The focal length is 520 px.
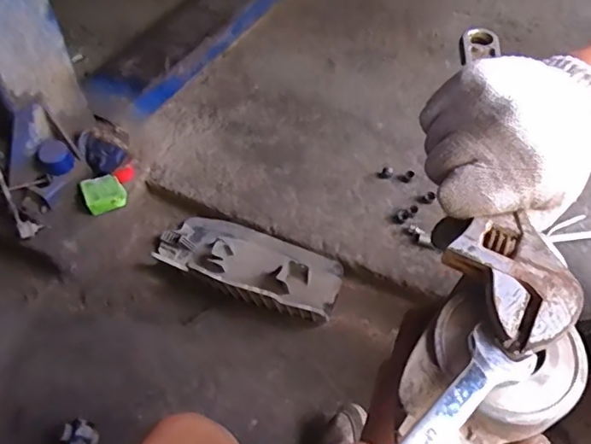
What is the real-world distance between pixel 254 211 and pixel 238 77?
597 mm

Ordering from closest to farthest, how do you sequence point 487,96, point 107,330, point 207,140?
1. point 487,96
2. point 107,330
3. point 207,140

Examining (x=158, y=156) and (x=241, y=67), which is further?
(x=241, y=67)

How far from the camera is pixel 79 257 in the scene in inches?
46.51

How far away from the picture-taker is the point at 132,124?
1.43 meters

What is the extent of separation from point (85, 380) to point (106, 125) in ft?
2.30

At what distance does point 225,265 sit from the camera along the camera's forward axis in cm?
121.1

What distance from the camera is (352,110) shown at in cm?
154.6

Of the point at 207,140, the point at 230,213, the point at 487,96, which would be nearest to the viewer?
the point at 487,96

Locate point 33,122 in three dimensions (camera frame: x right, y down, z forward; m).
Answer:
(-0.580, -0.220, 1.160)

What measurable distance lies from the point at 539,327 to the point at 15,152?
47.96 inches

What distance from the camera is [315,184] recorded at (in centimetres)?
131.9

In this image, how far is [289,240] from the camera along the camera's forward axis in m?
1.22

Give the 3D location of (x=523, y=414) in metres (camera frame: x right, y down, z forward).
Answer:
(0.105, 0.089, 0.241)

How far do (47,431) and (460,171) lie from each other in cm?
88.8

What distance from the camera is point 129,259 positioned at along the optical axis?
1.26 m

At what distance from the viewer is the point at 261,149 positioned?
1.41m

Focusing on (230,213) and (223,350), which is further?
(230,213)

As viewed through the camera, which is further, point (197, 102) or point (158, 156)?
point (197, 102)

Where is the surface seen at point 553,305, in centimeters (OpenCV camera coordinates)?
(12.2, 3.9, 24.7)

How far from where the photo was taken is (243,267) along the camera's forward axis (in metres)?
1.21

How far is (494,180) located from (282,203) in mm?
1014

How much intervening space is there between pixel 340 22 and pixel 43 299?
1.28 metres
